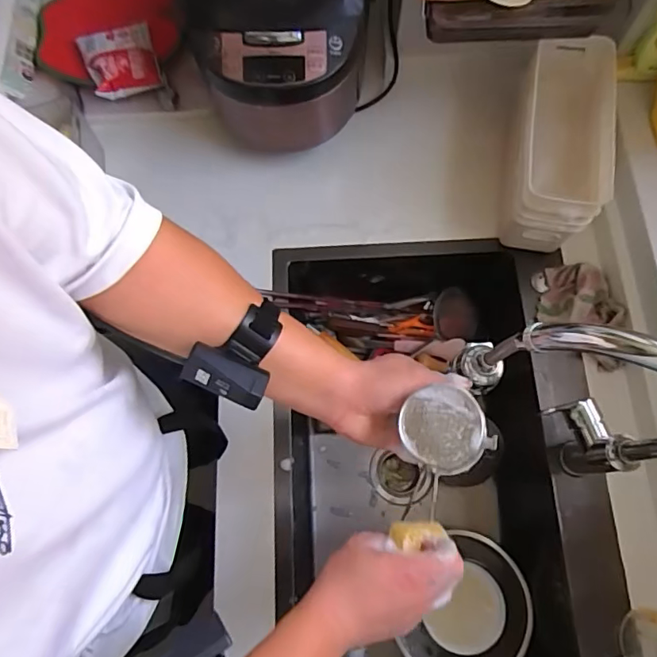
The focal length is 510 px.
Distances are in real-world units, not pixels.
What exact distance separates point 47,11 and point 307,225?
639mm

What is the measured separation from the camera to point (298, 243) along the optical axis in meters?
0.823

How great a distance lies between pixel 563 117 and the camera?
0.779 metres

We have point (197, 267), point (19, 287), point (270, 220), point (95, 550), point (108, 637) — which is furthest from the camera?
point (270, 220)

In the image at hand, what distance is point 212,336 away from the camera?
1.452ft

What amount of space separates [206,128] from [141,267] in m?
0.560

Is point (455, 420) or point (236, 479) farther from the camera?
point (236, 479)

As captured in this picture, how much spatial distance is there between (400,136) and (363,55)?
140 millimetres

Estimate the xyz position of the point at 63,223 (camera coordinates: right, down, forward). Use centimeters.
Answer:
(-18.2, -7.2, 35.4)

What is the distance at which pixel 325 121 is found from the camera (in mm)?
850

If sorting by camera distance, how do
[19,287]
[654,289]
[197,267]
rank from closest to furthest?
1. [19,287]
2. [197,267]
3. [654,289]

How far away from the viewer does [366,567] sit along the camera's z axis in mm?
466

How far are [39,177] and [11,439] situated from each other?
166 millimetres

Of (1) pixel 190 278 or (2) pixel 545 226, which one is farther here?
(2) pixel 545 226

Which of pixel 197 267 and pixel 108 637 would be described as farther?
pixel 108 637

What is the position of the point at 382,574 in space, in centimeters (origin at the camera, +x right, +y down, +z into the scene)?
(4.8, 22.1, 46.1)

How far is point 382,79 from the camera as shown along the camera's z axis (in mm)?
876

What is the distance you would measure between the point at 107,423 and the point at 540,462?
0.761 metres

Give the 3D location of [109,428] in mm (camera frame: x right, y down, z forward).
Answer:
(-183, 84, 429)

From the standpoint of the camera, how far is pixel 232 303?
0.456m

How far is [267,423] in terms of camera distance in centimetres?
71.4

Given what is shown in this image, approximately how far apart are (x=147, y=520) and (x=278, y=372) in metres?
0.176

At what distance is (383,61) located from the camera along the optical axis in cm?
85.9
